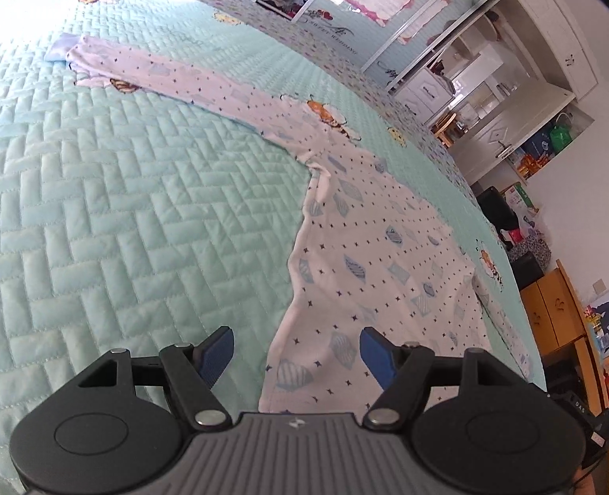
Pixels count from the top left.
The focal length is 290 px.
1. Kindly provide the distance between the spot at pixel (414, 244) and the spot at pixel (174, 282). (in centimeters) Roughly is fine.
approximately 32 centimeters
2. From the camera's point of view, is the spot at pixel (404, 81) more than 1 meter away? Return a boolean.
true
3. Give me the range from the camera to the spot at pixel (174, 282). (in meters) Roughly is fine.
approximately 0.15 meters
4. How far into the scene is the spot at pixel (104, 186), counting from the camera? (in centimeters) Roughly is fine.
approximately 16 centimeters
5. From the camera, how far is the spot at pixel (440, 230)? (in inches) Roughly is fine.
approximately 19 inches
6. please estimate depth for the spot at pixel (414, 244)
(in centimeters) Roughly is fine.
approximately 38 centimeters
